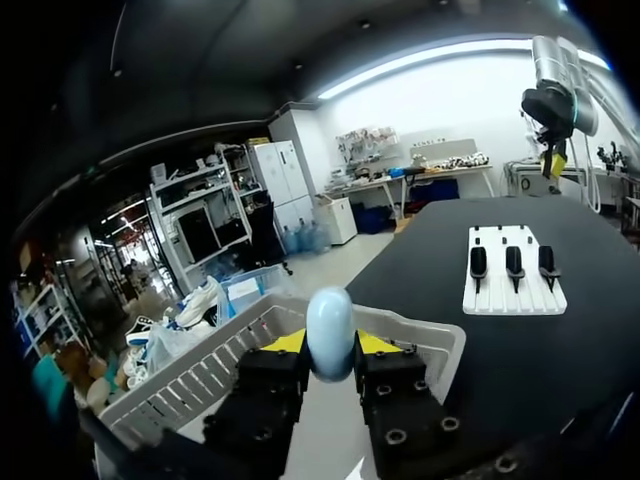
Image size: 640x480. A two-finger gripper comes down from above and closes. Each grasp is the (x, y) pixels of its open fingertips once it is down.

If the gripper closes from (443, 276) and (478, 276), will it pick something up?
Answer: No

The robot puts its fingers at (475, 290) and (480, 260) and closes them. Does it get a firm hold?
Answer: Yes

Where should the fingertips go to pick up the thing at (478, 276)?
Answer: [[463, 273], [493, 273]]

